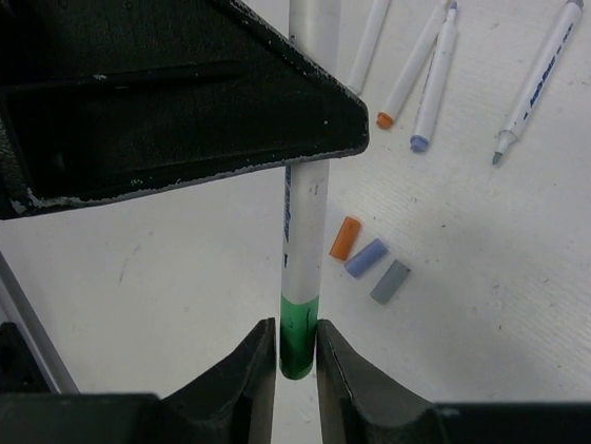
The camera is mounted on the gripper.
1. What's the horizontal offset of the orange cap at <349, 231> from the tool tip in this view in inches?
Right by 1.5 inches
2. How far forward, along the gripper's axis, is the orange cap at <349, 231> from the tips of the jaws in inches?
4.8 inches
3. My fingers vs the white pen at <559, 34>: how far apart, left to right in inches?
Right by 6.4 inches
